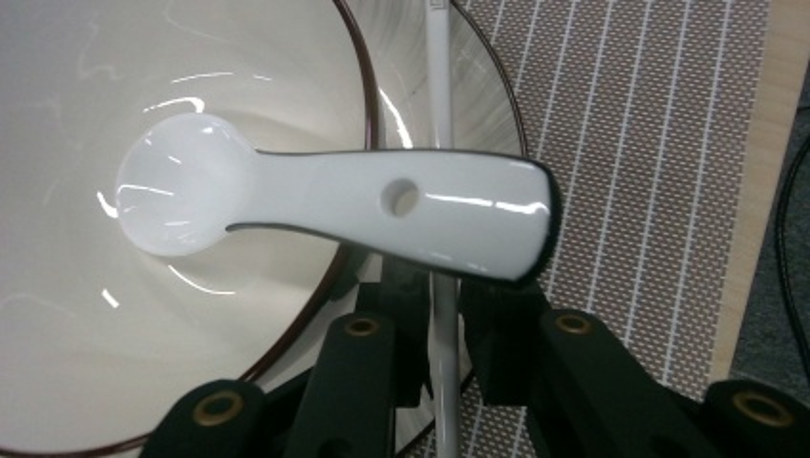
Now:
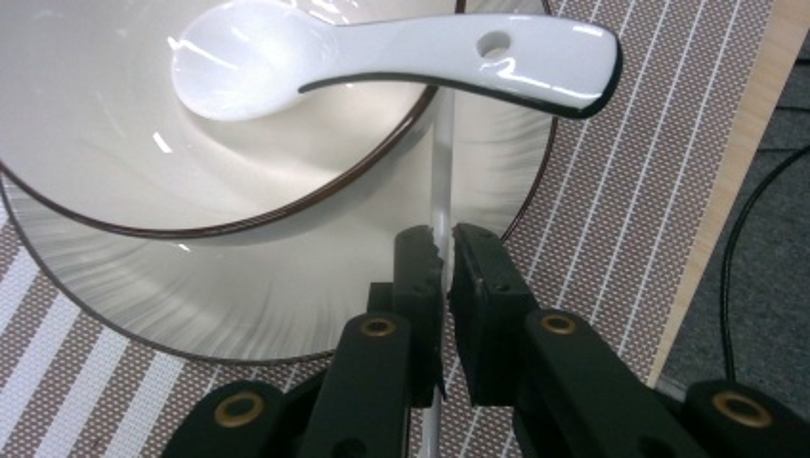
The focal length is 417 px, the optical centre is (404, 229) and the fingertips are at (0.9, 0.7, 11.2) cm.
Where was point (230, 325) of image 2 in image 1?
out of view
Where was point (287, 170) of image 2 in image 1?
[252, 292]
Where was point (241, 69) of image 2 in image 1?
[181, 195]
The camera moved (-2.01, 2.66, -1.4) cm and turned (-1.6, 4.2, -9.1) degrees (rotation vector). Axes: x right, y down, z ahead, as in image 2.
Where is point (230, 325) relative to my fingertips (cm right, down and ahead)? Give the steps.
Match in image 1: out of view, so can't triangulate
Depth by eye ~ 13.0 cm
Right of the camera = (x - centre x) * depth / focal length = (230 - 404) * 13.0 / 417 = -5.4 cm
Down from the camera = (y - centre y) * depth / focal length = (325 - 229) * 13.0 / 417 = 3.0 cm
From the fingertips = (right, down, depth) - fingertips = (-5.4, 3.0, 13.0) - (0.9, 0.7, 11.2) = (-6.3, 2.3, 1.8) cm
Between the fingers? no
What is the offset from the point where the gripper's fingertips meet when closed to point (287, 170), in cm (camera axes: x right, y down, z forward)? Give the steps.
Match in image 1: (252, 292)
Lens distortion: small
With the camera's turn undone = (252, 292) rotated by (1.6, -4.2, 9.1) degrees = (210, 254)
Shift in y = 254 - 170 = 84 px
Pixels from centre = 254 - 229 = 25 px
Depth = (focal length * move down - pixels from centre * move ahead) / shift = (417 * 2.66 - 25 * (-1.4)) / 84 = (1109.22 - (-35)) / 84 = 1144.22 / 84 = 13.6 cm
Right of the camera = (x - centre x) * depth / focal length = (287 - 404) * 13.6 / 417 = -3.8 cm
Down from the camera = (y - centre y) * depth / focal length = (170 - 229) * 13.6 / 417 = -1.9 cm
From the fingertips = (right, down, depth) - fingertips = (-3.8, -1.9, 13.6) - (0.9, 0.7, 11.2) = (-4.7, -2.6, 2.4) cm
Between the fingers? no
